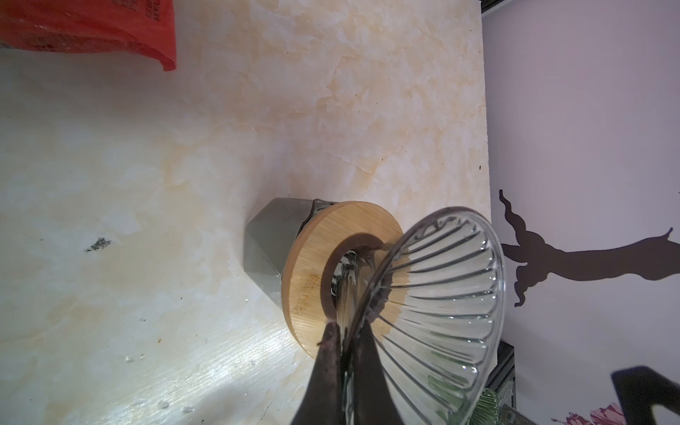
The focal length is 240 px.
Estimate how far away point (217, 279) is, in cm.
20.5
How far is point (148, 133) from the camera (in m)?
0.18
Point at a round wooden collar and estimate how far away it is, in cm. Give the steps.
Pixel: (352, 225)
Edges: (287, 324), (372, 203)
Size in pixels = sqrt((372 - 287)^2 + (324 - 203)^2) = 148 px
Real size: about 8.5 cm
Distance = focal length * real size / size in pixels = 240 * 8.5 / 148 = 13.8 cm
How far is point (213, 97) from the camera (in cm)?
20.0
